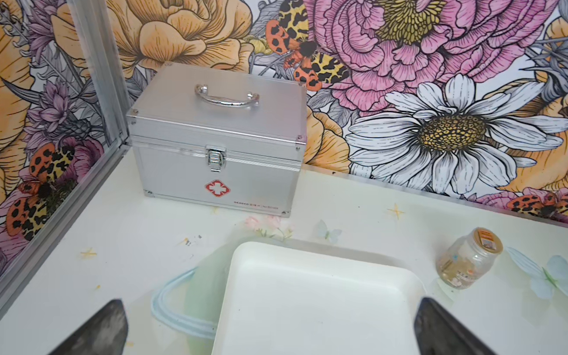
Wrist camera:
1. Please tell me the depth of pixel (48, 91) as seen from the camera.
43.3 cm.
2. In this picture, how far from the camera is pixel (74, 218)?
46.8 cm.
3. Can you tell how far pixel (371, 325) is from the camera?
42.4 cm.
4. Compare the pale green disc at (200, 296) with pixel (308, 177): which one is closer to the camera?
The pale green disc at (200, 296).
